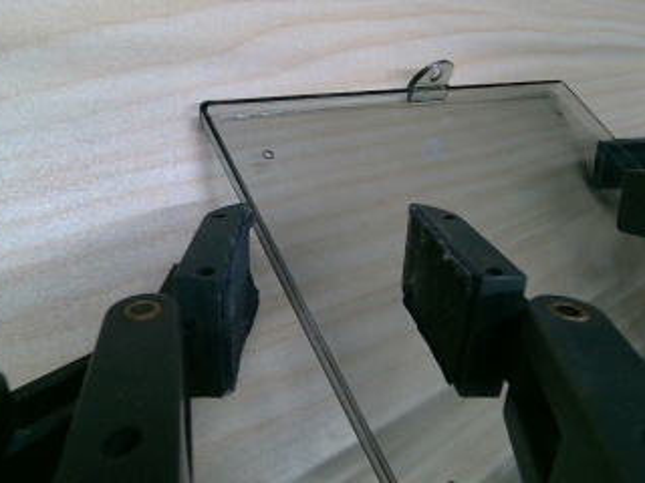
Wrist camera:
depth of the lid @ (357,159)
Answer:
14.4 cm
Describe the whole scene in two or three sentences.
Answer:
A clear, thin-edged plastic panel with a small holed tab on its far edge lies on a pale wood-grain surface. Two black gripper fingers reach in from the bottom of the view, one on each side of the panel's long edge. Another dark object is partly visible at the right side.
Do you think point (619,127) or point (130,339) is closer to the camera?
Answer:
Point (130,339)
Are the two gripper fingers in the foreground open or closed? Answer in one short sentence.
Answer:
The gripper fingers are open, with a gap between them.
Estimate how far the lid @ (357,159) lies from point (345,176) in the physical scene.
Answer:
0.9 cm
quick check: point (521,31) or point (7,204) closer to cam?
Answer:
Point (7,204)
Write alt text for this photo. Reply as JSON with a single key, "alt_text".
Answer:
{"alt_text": "Black gripper jaws held over the edge of a transparent plastic panel on a light wood-grain surface"}
